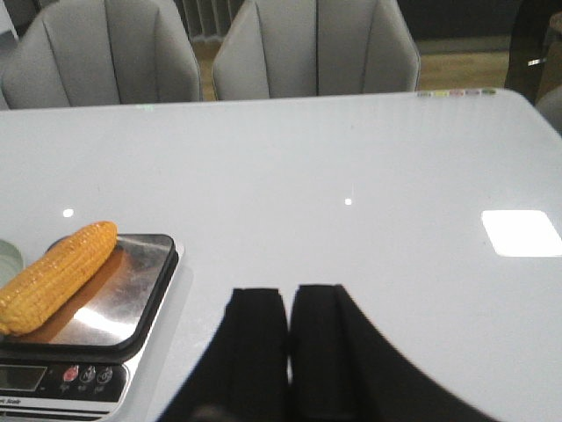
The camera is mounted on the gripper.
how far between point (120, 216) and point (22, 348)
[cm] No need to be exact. Approximately 22 cm.
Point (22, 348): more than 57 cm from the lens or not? No.
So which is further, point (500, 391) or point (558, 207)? Point (558, 207) is the more distant one.
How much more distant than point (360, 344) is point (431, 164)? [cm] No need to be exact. Around 51 cm, I think.
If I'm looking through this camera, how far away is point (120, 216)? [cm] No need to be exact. 56 cm from the camera.
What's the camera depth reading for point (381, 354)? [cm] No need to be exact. Maybe 8 cm.
